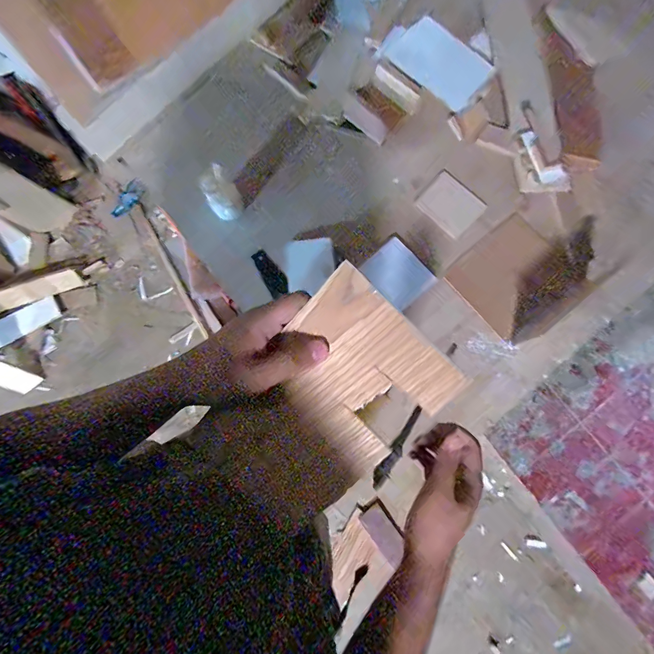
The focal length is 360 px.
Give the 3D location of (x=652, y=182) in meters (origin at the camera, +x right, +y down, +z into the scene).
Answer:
(0.736, -0.328, 0.818)

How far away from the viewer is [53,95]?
1271mm

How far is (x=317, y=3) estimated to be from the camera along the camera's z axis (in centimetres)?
82.3

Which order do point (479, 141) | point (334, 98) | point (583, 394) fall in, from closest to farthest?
point (479, 141), point (334, 98), point (583, 394)

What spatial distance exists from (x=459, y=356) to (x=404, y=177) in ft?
1.347

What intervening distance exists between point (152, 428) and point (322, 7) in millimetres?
979

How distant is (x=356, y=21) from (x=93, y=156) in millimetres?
1231

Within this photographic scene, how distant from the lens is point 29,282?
1.472 metres

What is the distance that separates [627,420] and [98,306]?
208.1 centimetres

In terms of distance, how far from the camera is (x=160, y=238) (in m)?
1.601

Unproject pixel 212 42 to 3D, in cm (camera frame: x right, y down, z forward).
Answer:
(-27.1, -67.3, 85.6)

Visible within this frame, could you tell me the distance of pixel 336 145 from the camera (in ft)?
2.564

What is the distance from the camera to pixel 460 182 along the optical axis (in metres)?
0.792

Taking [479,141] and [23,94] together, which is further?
[23,94]

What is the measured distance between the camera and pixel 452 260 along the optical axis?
0.810 m

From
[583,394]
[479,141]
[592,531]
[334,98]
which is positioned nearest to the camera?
[479,141]

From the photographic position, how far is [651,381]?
1.249m

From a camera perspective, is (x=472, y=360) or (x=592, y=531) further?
(x=592, y=531)

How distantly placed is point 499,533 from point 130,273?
1.814 metres

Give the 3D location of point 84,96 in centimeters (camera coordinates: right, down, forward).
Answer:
(-86.5, -82.2, 129.1)

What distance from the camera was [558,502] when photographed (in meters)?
1.213

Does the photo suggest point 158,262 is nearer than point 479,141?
No

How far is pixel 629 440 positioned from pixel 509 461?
403mm
